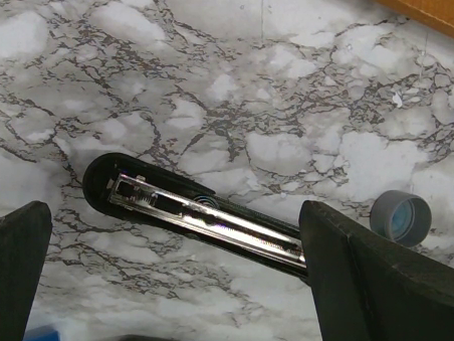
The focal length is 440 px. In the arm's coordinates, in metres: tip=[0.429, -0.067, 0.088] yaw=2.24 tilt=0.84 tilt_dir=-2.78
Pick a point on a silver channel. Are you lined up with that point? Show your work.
Silver channel: at (239, 231)
Where the gripper would land if it went straight down: (148, 191)
Error right in the picture: about 0.044 m
Error up in the picture: about -0.022 m
Picture right, in the arm's axes = (cos(yaw), sin(yaw)) = (cos(2.24), sin(2.24)) = (-0.620, 0.784)
Picture up, in the arm's axes = (-sin(yaw), cos(yaw)) = (-0.784, -0.620)
Move = error right * picture right + error up * picture up = 0.044 * (-0.620, 0.784) + (-0.022) * (-0.784, -0.620) = (-0.010, 0.048) m
New position = tip + move = (0.429, -0.067) + (-0.010, 0.048) = (0.419, -0.019) m
Distance to move = sqrt((-0.010)^2 + 0.048^2) = 0.049 m
Lined up (within 0.02 m)? 0.049 >= 0.02, so no
